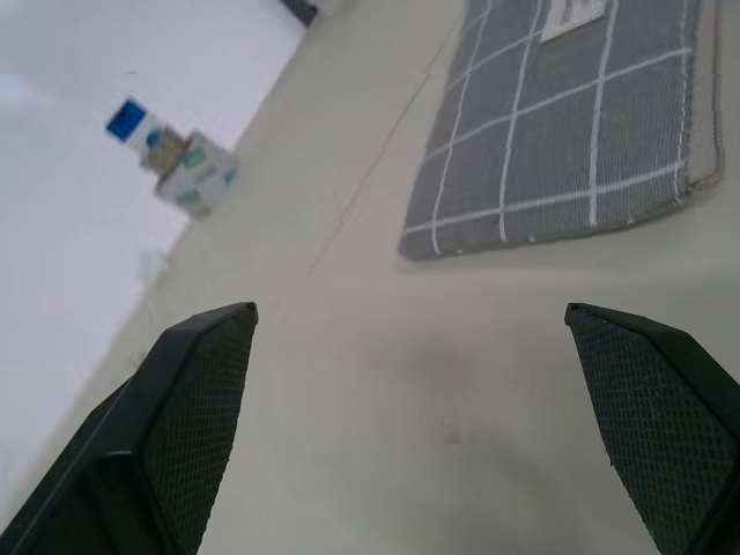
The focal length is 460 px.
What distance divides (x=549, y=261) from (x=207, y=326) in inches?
4.87

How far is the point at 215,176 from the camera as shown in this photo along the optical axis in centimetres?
53.1

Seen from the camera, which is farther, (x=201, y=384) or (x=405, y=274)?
(x=405, y=274)

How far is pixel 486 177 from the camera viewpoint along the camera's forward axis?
0.19 m

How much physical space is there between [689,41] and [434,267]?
0.389 feet

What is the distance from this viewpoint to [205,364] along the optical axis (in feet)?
0.24

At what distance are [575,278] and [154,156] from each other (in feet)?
1.61

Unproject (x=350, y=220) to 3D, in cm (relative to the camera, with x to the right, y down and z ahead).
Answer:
(-1.1, -3.8, 28.7)

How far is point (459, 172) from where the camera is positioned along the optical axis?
203mm

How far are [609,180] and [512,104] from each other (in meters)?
0.07

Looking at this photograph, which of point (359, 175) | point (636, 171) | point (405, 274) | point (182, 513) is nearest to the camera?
point (182, 513)

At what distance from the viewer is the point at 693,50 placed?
0.14 m

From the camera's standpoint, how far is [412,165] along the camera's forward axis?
0.27m

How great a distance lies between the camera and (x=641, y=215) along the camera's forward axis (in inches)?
5.34

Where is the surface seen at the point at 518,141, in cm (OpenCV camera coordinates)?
(5.9, -5.5, 18.0)

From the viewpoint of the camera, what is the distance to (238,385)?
0.09m

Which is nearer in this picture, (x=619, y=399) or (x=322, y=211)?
(x=619, y=399)

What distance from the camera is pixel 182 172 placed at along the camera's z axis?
1.692 ft

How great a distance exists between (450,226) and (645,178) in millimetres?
78

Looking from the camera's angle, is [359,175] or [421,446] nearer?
[421,446]

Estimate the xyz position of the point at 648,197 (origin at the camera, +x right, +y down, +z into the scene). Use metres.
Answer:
(0.082, -0.024, 0.132)

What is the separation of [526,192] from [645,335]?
0.333ft

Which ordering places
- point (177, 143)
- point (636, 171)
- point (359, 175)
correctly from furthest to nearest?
point (177, 143) > point (359, 175) > point (636, 171)
